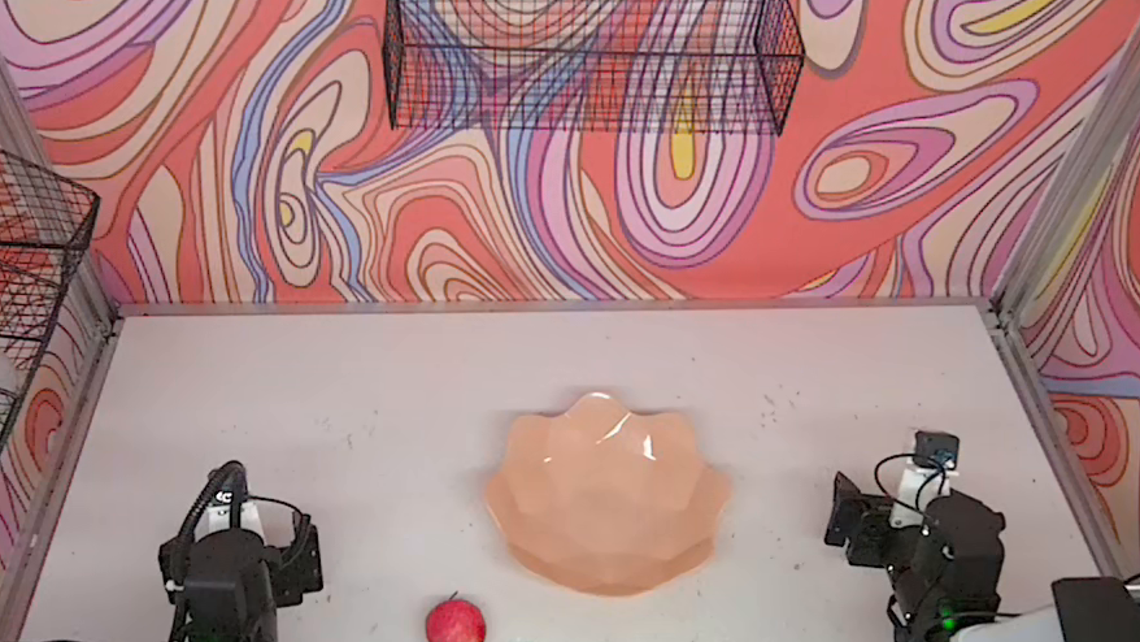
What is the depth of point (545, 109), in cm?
107.5
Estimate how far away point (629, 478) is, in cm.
105.3
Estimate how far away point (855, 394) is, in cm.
115.3
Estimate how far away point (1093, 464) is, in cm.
112.6
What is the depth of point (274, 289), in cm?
125.4
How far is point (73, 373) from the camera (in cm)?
121.2
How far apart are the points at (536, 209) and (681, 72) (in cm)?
23.9
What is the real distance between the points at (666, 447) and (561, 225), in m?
0.323
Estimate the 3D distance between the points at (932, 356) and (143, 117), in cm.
99.0
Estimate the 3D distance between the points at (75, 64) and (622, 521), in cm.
75.8
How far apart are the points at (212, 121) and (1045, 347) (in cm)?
106.5
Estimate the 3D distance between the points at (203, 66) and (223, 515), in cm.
50.8
